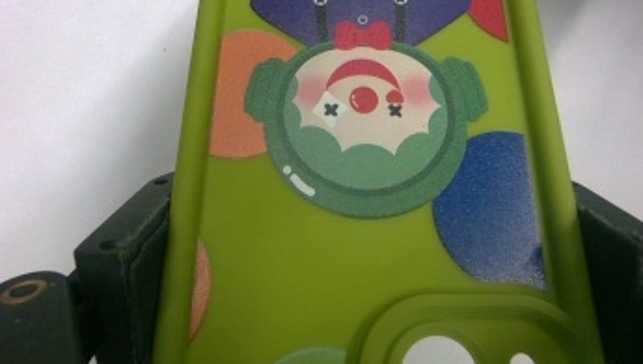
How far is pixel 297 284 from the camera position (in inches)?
2.65

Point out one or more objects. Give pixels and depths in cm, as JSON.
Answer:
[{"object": "green phone case", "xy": [366, 174], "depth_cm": 7.1}]

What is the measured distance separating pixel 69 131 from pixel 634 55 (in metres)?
0.25

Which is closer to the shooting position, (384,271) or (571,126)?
(384,271)

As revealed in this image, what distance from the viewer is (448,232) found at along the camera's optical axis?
0.225ft

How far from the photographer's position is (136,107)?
0.16 m

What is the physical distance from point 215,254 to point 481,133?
2.04 inches

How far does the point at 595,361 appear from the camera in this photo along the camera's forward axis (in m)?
0.06

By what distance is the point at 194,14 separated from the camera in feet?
0.57

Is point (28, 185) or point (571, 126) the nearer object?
point (28, 185)

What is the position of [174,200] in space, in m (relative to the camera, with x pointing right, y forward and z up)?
(-0.026, 0.072, -0.003)

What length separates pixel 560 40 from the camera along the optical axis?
7.27 inches

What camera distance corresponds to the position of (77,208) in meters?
0.15

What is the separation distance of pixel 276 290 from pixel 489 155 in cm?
4.4

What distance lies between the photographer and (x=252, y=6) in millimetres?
81

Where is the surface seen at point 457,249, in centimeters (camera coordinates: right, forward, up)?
(2.3, 6.8, -1.1)

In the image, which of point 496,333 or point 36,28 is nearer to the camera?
point 496,333

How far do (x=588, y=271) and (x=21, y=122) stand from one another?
0.620ft
